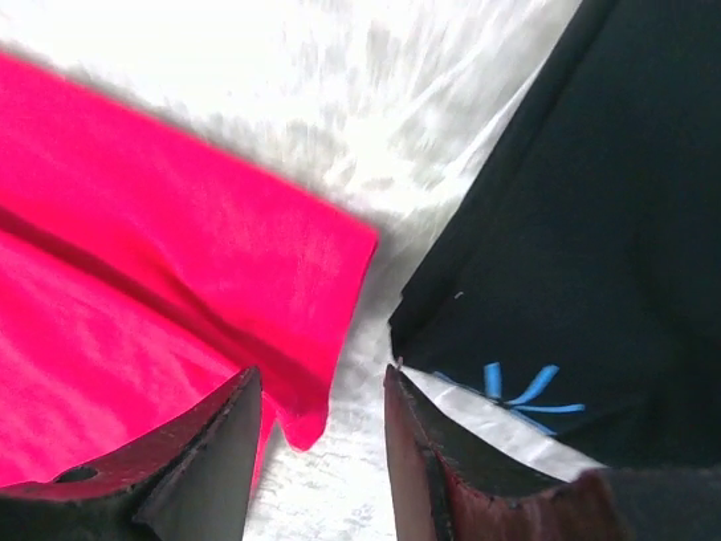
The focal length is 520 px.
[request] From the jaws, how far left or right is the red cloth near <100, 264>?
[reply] 0.084 m to the left or so.
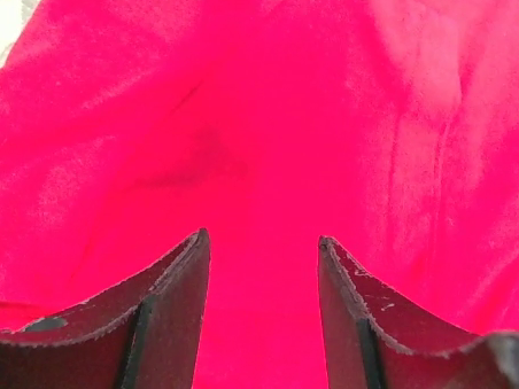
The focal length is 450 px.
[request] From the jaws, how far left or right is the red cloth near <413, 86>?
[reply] 0.072 m to the right or so.
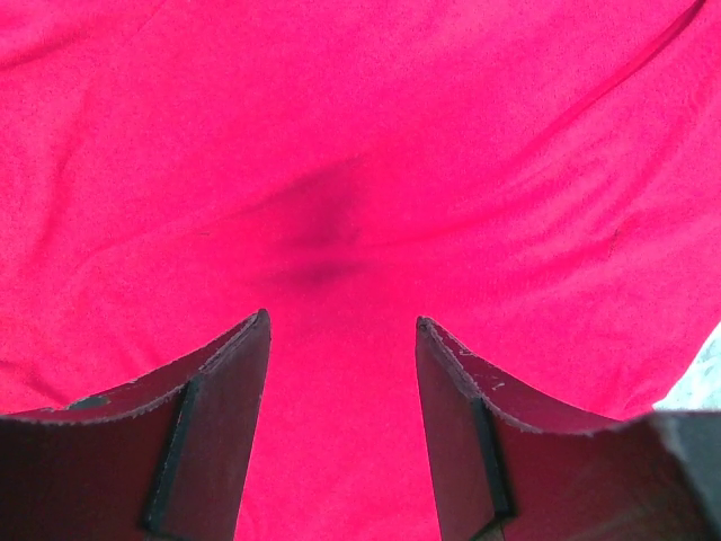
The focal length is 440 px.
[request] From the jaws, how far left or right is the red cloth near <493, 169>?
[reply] 0.084 m to the right or so.
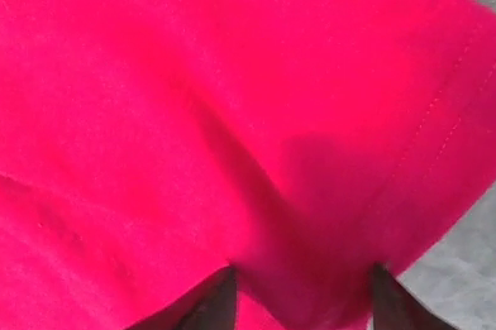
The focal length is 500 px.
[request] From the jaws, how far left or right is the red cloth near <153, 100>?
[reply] 0.036 m to the left or so.
